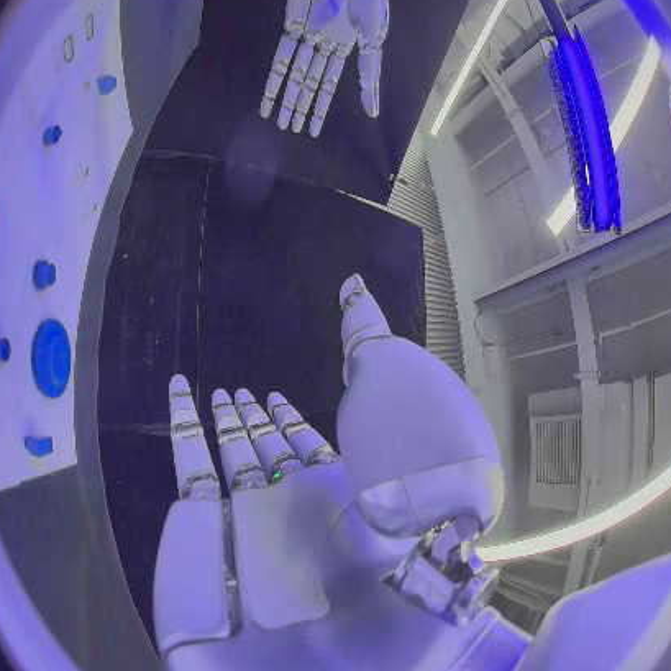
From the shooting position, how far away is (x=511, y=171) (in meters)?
1.687

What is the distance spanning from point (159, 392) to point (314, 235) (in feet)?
2.507

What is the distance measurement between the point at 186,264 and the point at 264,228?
1.045 feet

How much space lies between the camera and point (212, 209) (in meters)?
0.715

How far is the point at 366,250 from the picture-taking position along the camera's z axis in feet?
3.278

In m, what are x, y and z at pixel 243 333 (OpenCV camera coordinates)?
(-0.332, -0.004, 0.760)

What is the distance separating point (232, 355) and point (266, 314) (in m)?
0.174

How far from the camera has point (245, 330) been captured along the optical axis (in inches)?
30.04

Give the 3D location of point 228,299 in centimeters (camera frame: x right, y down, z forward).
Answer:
(-38.5, -10.3, 74.2)

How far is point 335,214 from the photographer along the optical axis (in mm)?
942

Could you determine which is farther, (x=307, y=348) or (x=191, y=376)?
(x=307, y=348)

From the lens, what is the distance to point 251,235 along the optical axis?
0.781 metres

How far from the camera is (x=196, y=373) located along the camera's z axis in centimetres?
68.0

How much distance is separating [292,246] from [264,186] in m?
0.243

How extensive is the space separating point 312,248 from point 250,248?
0.833 feet

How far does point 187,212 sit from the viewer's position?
2.206 ft

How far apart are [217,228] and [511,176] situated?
2779 mm

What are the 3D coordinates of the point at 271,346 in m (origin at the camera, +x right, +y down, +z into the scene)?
(-0.237, 0.034, 0.799)

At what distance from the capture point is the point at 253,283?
0.781 m
